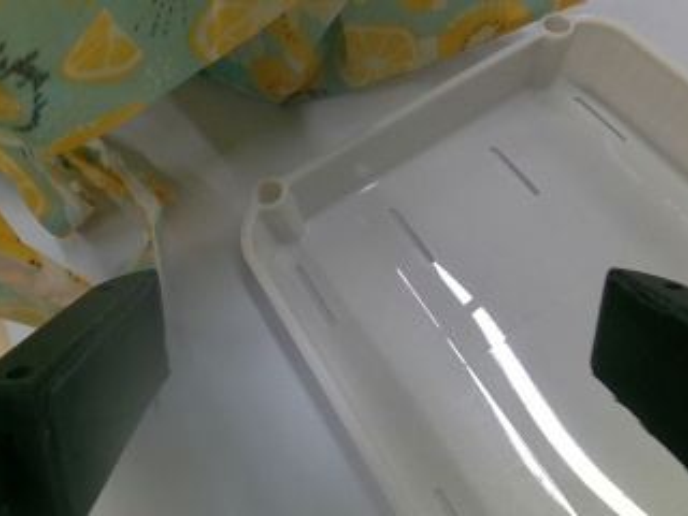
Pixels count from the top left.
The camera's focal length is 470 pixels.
Roughly how far is point 237,306 from the tray at 439,216 in the actual scene? In cm, please. Answer in a sentence.
=> In the real scene, point 237,306 and the tray at 439,216 are separated by 11 cm, point to point.
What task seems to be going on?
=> Unclear, perhaps handling the patterned material or tray.
Depth estimate for the tray at 439,216, please. In cm, please. Answer in a sentence.
=> The tray at 439,216 appears at a camera distance of 23 cm.
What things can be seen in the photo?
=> A pale plastic tray, some green material with a yellow citrus print, and two dark gripper fingers are in view on a white surface.
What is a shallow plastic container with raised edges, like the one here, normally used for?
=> It is normally used for holding or carrying small items.
